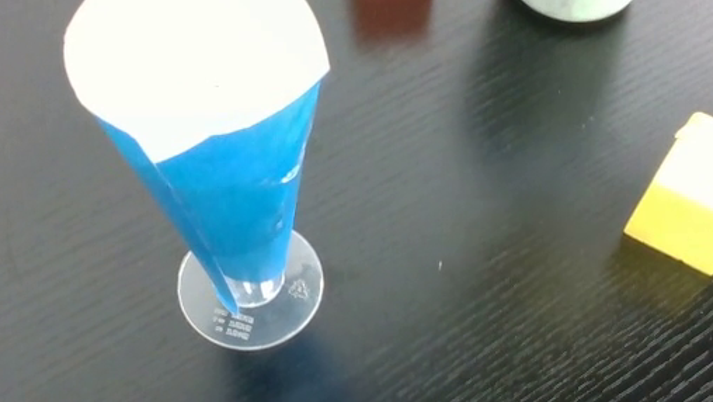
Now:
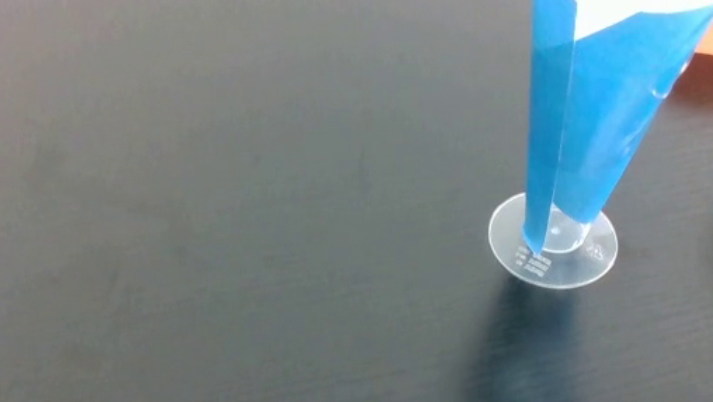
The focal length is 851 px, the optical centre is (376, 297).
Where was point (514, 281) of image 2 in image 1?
[222, 349]
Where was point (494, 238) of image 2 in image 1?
[186, 304]
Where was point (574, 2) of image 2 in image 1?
[133, 137]
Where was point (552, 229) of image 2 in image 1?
[237, 293]
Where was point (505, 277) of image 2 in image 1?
[212, 346]
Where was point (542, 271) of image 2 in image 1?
[246, 333]
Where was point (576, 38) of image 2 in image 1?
[154, 162]
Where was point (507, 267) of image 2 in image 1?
[208, 337]
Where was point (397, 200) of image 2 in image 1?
[63, 283]
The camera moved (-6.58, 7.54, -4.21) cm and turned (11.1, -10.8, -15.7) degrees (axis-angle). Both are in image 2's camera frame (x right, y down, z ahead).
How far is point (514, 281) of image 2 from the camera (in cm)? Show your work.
In image 1: (222, 349)
Lens distortion: small
With the camera's turn undone = (222, 349) rotated by (-11.1, 10.8, 15.7) degrees = (350, 492)
Parallax in y = 492 - 281 = 211 px
Pixels from centre = 492 - 297 = 195 px
Depth = (focal length × move down - pixels from centre × move ahead) / parallax = (851 × 7.54 - 195 × (-4.21)) / 211 = (6416.54 - (-820.95)) / 211 = 7237.49 / 211 = 34.3 cm
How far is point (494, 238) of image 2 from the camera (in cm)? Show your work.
In image 1: (186, 304)
Lens distortion: small
With the camera's turn undone = (186, 304) rotated by (-11.1, 10.8, 15.7) degrees = (329, 437)
Parallax in y = 437 - 238 = 199 px
Pixels from centre = 437 - 297 = 140 px
Depth = (focal length × move down - pixels from centre × move ahead) / parallax = (851 × 7.54 - 140 × (-4.21)) / 199 = (6416.54 - (-589.4)) / 199 = 7005.94 / 199 = 35.2 cm
